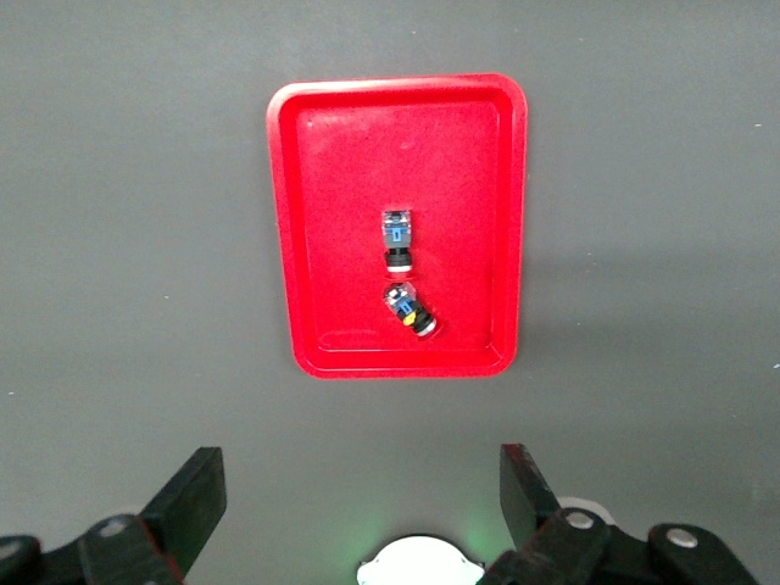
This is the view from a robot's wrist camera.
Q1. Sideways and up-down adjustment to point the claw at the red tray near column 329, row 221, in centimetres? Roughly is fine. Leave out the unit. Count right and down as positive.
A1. [-6, -12]

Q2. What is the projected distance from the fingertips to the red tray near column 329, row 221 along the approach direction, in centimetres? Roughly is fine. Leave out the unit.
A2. 39

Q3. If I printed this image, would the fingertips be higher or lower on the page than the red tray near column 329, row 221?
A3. lower

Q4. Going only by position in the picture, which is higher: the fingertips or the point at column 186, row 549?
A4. the fingertips

